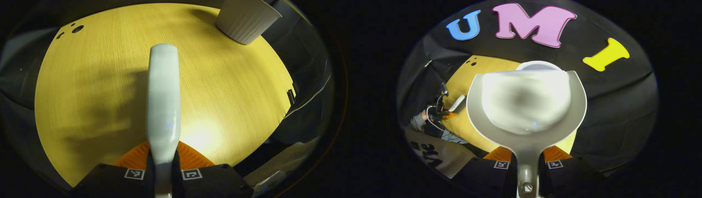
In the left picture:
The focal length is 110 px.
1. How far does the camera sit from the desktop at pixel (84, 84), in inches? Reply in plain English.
Roughly 6.9 in from the viewpoint.
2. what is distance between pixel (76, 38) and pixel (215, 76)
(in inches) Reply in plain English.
~16.9 in
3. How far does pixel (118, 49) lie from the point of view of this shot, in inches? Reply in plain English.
Pixel (118, 49) sits about 8.3 in away.
